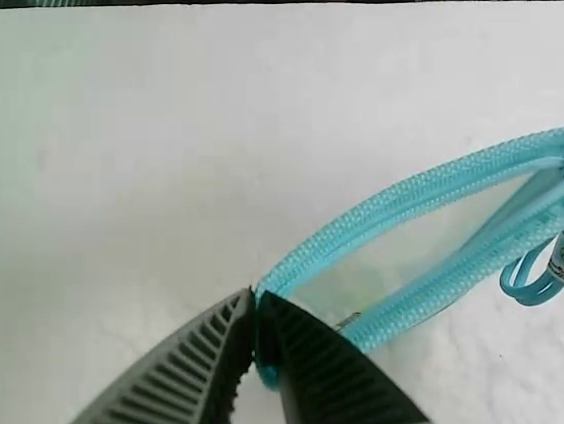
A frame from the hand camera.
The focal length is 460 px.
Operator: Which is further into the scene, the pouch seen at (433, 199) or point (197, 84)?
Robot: Point (197, 84)
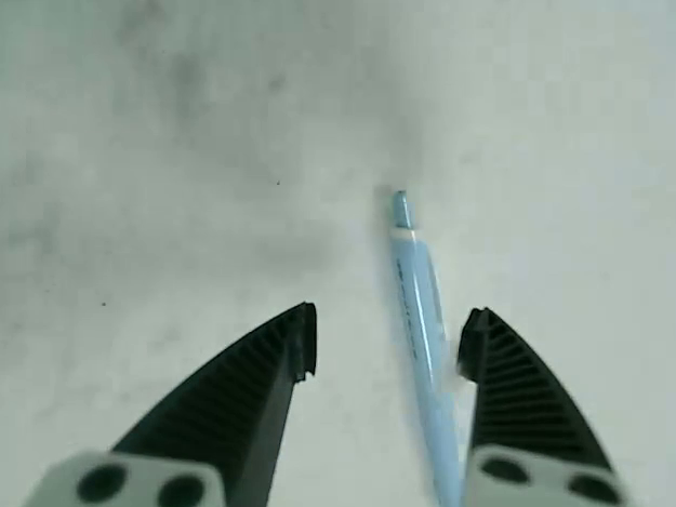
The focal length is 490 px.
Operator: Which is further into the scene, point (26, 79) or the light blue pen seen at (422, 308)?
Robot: The light blue pen seen at (422, 308)
